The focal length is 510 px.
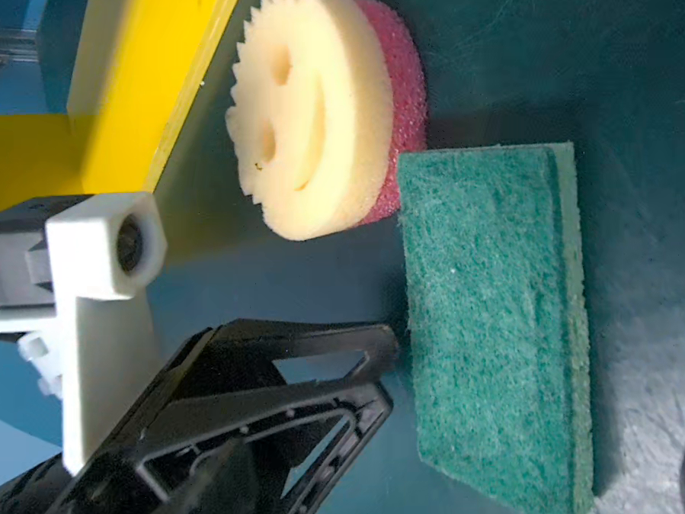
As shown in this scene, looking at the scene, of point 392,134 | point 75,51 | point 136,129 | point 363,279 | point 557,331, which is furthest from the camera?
point 75,51

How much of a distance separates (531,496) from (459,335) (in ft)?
0.179

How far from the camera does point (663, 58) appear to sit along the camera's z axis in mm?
125

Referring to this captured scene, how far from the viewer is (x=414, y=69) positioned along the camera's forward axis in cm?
20.0

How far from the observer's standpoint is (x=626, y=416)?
0.160m

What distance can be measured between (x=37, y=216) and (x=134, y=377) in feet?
0.218

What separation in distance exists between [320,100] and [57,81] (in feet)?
2.267

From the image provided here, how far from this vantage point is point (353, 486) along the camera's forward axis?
306mm

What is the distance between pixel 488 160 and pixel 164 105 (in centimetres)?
32.4

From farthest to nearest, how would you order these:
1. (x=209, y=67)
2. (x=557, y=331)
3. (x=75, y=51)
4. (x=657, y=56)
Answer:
(x=75, y=51)
(x=209, y=67)
(x=557, y=331)
(x=657, y=56)

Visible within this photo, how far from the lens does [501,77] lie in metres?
0.172

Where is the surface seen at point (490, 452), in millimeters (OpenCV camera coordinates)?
(55, 65, 191)

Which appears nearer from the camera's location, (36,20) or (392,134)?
(392,134)

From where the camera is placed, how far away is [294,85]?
21.1 centimetres

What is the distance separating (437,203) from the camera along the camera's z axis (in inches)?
7.31

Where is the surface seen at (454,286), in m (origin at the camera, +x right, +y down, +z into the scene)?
(0.042, 0.009, 0.189)

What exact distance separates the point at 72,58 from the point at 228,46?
0.429 metres

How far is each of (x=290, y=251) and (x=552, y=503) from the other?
0.196m

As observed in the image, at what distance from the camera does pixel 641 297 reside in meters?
0.147

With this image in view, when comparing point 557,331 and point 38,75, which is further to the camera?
point 38,75

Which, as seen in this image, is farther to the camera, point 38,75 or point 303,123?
point 38,75

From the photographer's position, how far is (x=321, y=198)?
210 mm

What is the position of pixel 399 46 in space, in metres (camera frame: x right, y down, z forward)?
(0.023, -0.080, 0.198)
